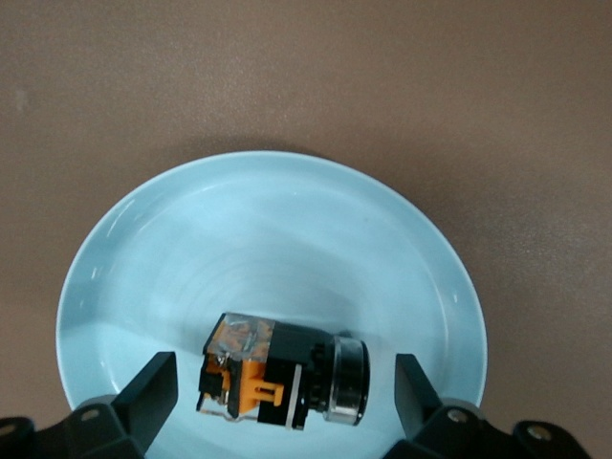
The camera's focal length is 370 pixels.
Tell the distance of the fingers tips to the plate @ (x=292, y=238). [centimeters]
That's about 6.0 cm.
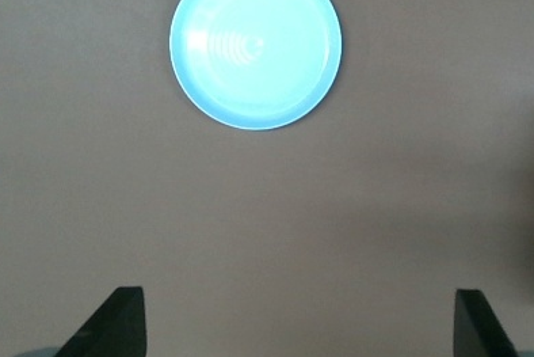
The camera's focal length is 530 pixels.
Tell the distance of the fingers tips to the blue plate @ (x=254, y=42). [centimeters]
That's about 44.8 cm.
